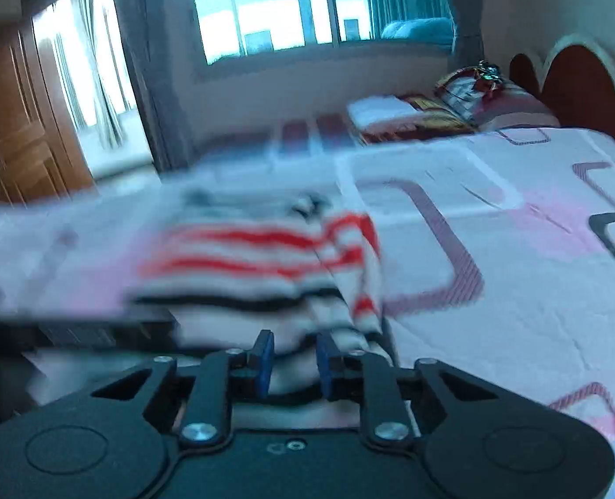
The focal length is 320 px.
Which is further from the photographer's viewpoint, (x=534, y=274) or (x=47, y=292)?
(x=47, y=292)

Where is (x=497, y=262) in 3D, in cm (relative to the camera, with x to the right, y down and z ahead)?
(19.6, 1.2, 29.7)

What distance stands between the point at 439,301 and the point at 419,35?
7.485ft

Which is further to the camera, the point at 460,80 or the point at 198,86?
the point at 198,86

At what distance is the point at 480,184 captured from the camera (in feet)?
1.399

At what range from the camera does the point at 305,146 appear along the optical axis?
1.547 meters

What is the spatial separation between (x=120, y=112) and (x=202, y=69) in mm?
2151

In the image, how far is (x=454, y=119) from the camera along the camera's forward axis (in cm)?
127.7

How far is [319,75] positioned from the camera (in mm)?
1757

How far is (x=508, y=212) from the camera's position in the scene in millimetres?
363

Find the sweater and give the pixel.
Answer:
(271,262)

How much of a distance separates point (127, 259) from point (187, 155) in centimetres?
165.8

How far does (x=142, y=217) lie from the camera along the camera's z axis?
19.46 inches

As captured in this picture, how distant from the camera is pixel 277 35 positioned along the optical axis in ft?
5.896

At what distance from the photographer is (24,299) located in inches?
14.07

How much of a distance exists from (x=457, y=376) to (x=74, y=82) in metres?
4.369

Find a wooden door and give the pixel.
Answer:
(16,117)

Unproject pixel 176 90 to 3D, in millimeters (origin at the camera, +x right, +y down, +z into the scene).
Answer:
(-802, -1001, 1744)

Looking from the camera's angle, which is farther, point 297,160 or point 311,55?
point 311,55
